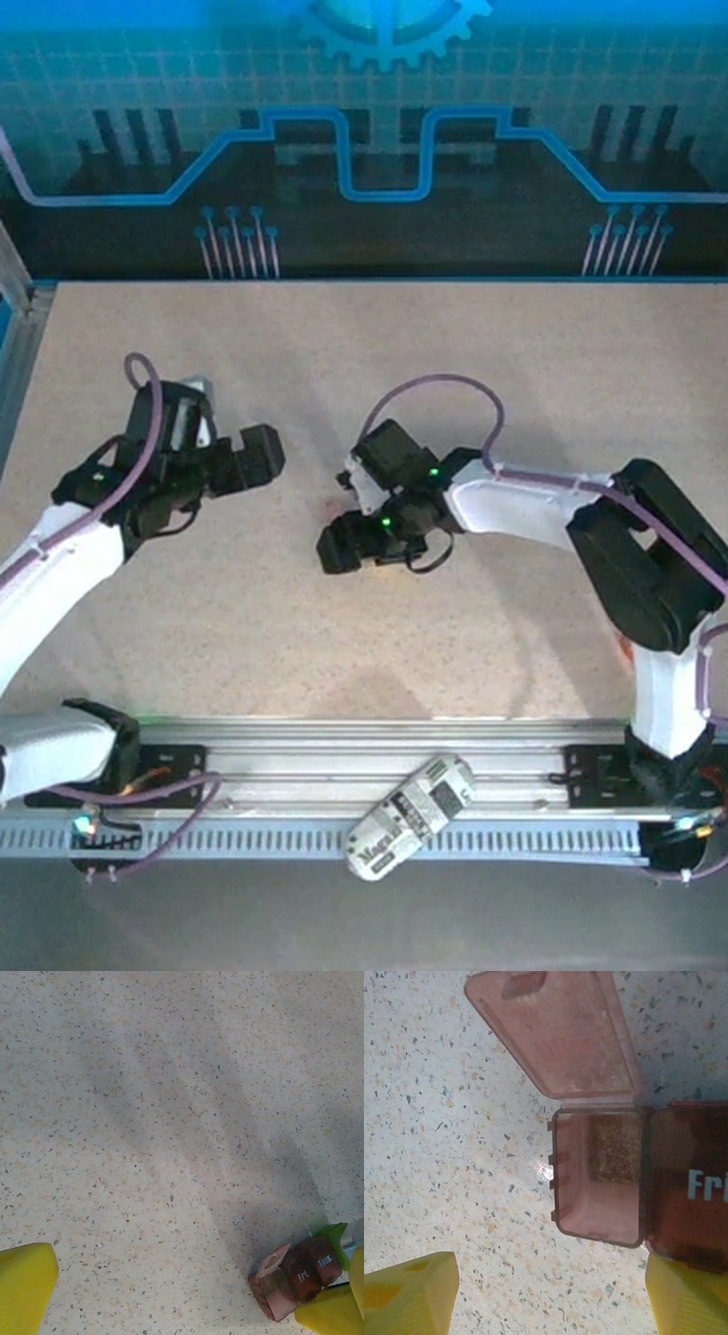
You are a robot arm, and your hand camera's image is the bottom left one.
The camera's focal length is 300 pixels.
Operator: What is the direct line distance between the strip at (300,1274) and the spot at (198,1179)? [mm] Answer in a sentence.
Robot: From the strip at (300,1274) to the spot at (198,1179) it is 122 mm.
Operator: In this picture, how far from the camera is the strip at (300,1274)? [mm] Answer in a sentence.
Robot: From the lens, the strip at (300,1274) is about 252 mm away.
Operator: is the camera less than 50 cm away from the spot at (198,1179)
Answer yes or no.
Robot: yes
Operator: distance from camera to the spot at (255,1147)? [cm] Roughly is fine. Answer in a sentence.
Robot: From the lens, the spot at (255,1147) is about 29 cm away.
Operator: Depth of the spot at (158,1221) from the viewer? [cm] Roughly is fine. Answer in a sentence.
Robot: From the viewpoint of this photo, the spot at (158,1221) is 25 cm away.
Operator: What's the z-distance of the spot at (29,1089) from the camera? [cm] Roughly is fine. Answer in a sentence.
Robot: Measured from the camera, the spot at (29,1089) is 24 cm away.
